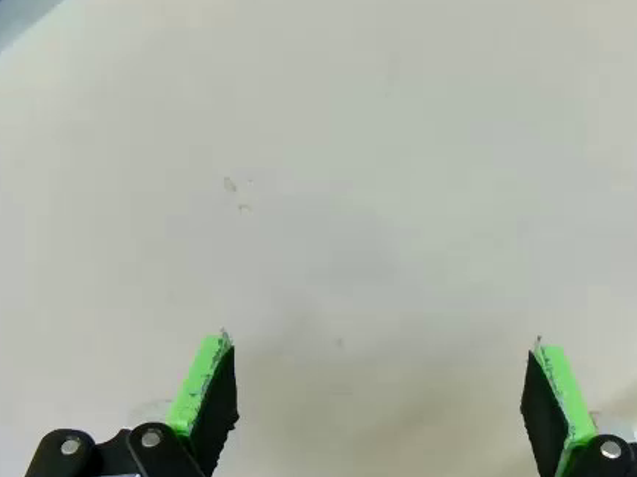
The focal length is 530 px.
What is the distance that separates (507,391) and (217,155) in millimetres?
179

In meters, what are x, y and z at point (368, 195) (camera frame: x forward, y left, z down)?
(0.243, -0.023, -0.020)

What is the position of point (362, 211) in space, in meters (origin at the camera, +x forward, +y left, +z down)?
(0.243, -0.020, -0.012)

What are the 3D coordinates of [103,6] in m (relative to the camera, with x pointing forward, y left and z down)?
(0.284, 0.133, -0.139)

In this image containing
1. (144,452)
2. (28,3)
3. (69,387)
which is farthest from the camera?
(28,3)

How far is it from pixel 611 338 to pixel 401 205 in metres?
0.12

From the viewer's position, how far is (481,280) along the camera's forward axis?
0.23 metres

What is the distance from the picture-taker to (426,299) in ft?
0.77

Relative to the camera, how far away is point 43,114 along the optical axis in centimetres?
28.6

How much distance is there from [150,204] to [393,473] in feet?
0.59

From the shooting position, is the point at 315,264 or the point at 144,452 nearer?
the point at 144,452

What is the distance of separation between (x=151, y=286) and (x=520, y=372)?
184mm

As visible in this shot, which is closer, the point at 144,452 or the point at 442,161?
the point at 144,452

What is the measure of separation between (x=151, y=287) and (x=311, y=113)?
119 millimetres

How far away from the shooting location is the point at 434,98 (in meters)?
0.24

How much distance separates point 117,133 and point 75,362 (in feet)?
0.42

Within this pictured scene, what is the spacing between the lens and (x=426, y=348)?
0.762 feet

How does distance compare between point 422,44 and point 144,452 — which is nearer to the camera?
point 144,452

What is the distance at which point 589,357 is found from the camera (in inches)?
8.52

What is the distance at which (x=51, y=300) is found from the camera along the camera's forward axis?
0.28 metres

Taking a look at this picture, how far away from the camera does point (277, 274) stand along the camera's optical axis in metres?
0.25

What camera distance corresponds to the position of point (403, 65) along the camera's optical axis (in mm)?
244

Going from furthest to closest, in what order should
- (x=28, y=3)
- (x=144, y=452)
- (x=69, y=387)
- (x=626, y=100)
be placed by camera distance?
1. (x=28, y=3)
2. (x=69, y=387)
3. (x=626, y=100)
4. (x=144, y=452)
